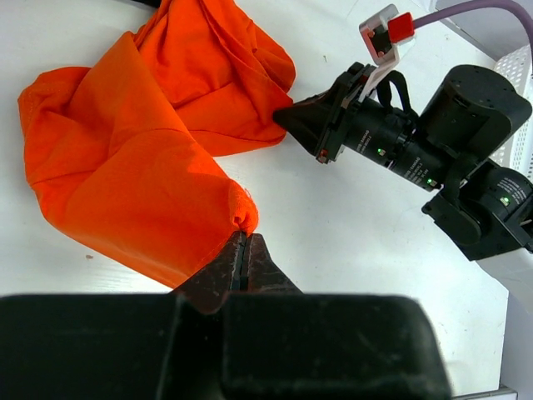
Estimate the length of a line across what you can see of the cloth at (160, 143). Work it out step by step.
True span ≈ 32.0 cm
Edges: (50, 222), (285, 54)
Span in the image = √((285 - 50)² + (222 - 54)²) = 289 px
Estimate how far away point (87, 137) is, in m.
0.295
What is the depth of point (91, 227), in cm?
24.4
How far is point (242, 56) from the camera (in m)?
0.364
